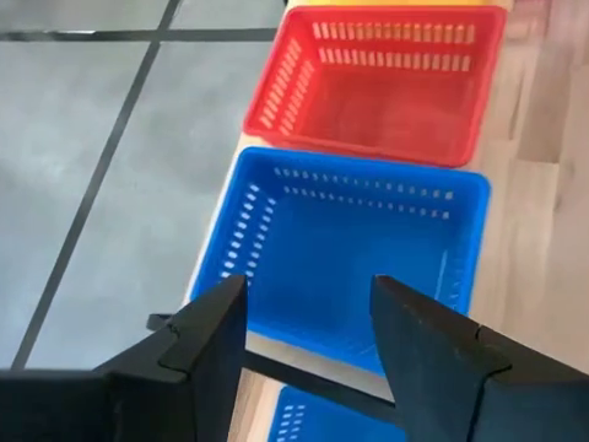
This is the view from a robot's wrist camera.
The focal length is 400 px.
How far should the end effector advance along its axis to be level with the blue basket at (x=333, y=220)?

Approximately 18.2 centimetres.

What's the horizontal offset of the blue basket at (x=333, y=220) from the tool tip in this view?

Close to 2.8 centimetres right.

Determine whether the gripper is lined up with the red basket at (x=373, y=87) to a tolerance of 4.3 centimetres.

no

Along the approach vector, what's the offset from the TCP to the red basket at (x=373, y=87)?

About 25.1 centimetres, forward only.

